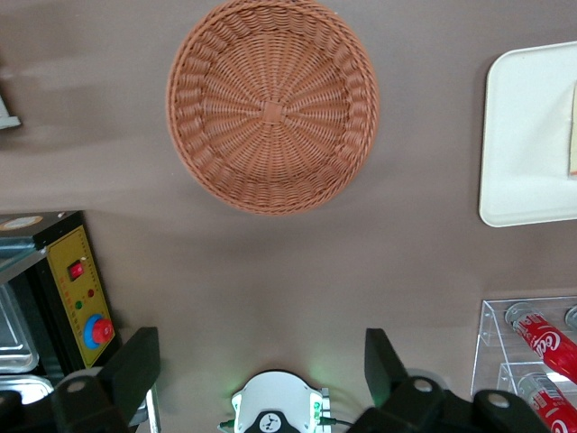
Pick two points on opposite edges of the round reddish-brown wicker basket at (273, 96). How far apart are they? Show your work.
Physical size ≈ 28.5 cm
Opposite edges: (168, 107), (378, 107)
Size in the image = 378 - 168 = 210 px
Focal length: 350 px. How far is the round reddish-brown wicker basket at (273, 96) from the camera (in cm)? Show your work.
Distance from the camera = focal length * physical size / size in the image = 350 * 28.5 / 210 = 47.5 cm
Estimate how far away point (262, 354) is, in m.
0.69
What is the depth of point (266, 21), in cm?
45.9
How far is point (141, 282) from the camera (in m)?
0.65
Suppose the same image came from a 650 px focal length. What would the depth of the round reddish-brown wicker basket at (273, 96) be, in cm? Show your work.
Distance from the camera = focal length * physical size / size in the image = 650 * 28.5 / 210 = 88.2 cm
